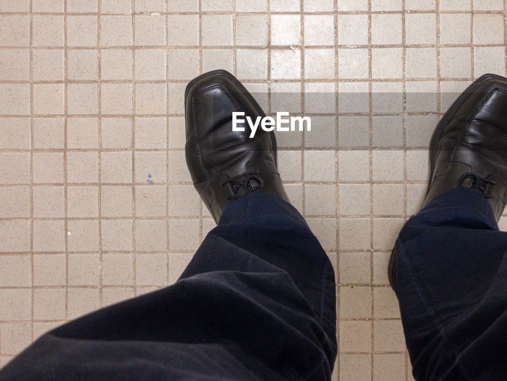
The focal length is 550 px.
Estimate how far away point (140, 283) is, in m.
0.72
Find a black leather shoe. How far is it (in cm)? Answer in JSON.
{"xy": [478, 145], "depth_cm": 71.6}
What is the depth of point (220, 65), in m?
0.71
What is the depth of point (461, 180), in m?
0.70
